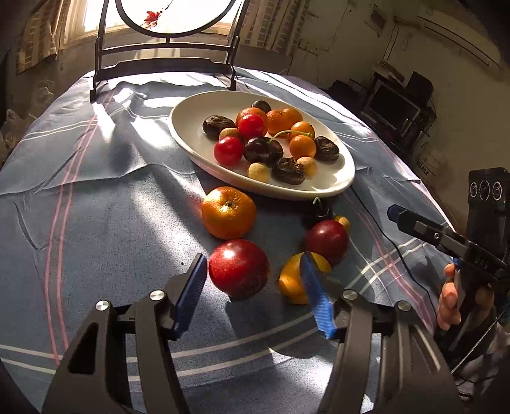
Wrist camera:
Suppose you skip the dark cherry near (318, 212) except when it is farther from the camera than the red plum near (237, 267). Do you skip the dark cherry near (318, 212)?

no

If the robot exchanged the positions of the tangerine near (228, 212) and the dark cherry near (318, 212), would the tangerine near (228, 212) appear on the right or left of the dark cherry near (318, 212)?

right

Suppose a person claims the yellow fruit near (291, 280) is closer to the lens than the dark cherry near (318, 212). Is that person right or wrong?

right

